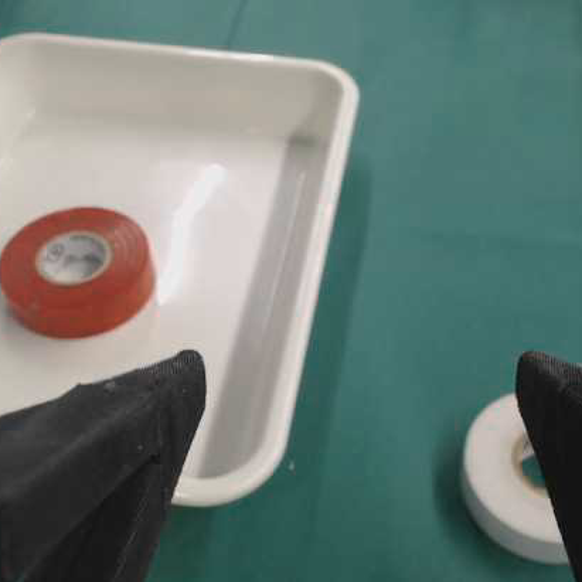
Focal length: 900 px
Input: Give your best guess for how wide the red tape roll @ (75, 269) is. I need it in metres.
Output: Roughly 0.071 m.
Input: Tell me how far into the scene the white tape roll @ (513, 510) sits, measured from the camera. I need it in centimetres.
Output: About 36.3 cm from the camera.
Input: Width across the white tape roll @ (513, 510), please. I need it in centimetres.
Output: It's about 2.7 cm across.
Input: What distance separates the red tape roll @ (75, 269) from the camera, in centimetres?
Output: Approximately 44.2 cm.
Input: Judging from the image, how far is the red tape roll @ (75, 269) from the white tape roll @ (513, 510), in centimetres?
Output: About 23.8 cm apart.
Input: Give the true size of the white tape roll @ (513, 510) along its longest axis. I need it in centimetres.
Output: I'd say 6.3 cm.
